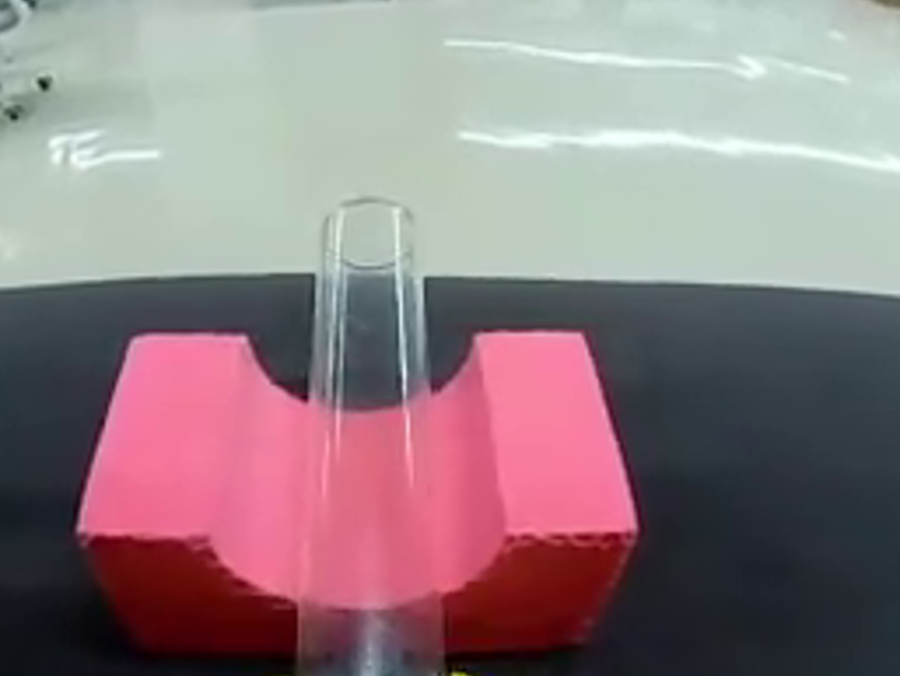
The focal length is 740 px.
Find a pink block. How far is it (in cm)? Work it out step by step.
Pixel: (194, 509)
Endpoints: (85, 497), (628, 492)
Size in pixels = sqrt((628 - 85)**2 + (497 - 492)**2) = 543 px
True size ~ 7.9 cm
Depth = focal length * true size / size in pixels = 740 * 7.9 / 543 = 10.8 cm
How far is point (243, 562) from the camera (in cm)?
10.7
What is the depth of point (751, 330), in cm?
18.4
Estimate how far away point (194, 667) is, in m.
0.123
